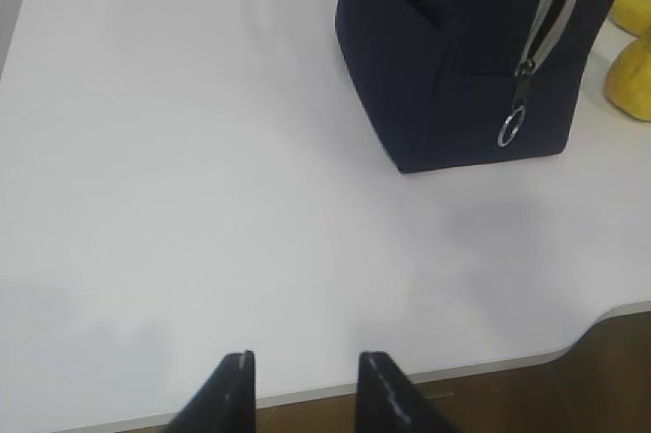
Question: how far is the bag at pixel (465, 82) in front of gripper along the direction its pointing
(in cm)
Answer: About 29.0 centimeters.

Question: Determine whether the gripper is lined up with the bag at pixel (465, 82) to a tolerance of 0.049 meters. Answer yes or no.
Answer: no

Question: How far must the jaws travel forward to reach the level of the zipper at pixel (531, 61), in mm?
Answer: 290 millimeters along the approach axis.

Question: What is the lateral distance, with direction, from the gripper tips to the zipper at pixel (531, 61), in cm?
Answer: My estimate is 15.4 centimeters to the right.

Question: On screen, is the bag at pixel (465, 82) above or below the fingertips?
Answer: In the photo, the bag at pixel (465, 82) is above the fingertips.

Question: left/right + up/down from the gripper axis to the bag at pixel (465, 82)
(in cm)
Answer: You'd move 11.1 centimeters to the right and 4.4 centimeters up.

